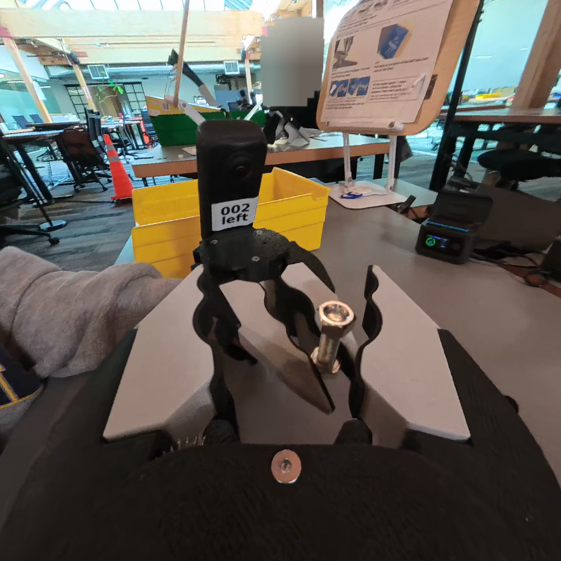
Prompt: Work out how far the spot at (434, 15) is from the camera's viewpoint. Report lengths in millimetres. Tell me briefly.
Response: The distance between the lens and the spot at (434, 15) is 465 mm.

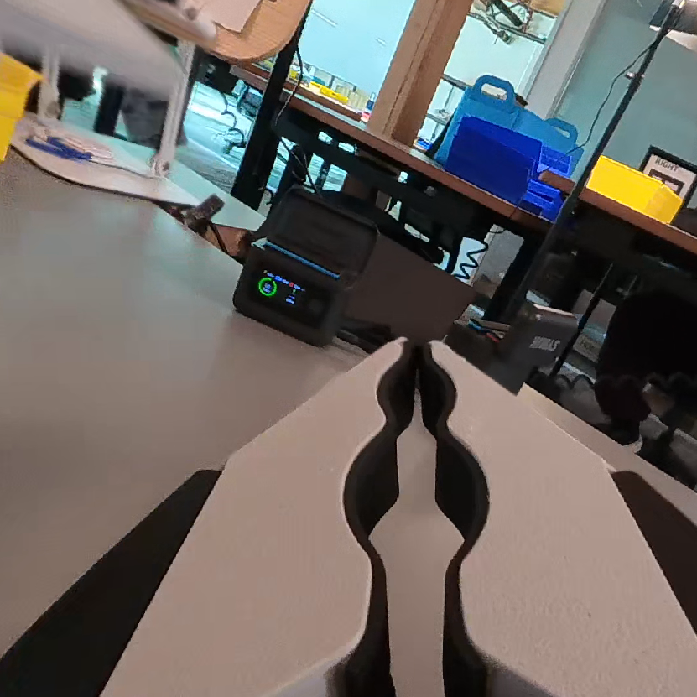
Prompt: Work out how far the spot at (280, 611) is from the camera's viewpoint. Report lengths in millimetres. Tell me briefly.
Response: The distance between the lens and the spot at (280, 611) is 74 mm.

